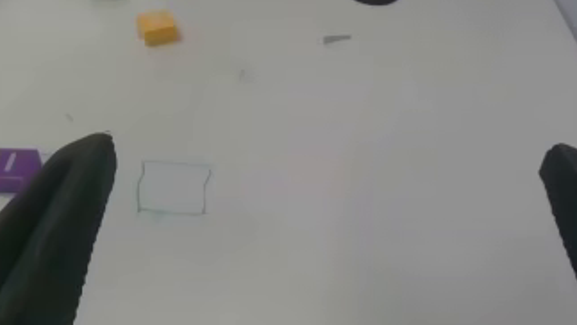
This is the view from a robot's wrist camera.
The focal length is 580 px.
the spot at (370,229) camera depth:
0.393 meters
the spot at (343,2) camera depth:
0.605 meters
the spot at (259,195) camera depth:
0.410 meters
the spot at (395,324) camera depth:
0.343 meters
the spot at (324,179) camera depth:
0.424 meters
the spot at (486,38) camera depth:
0.574 meters
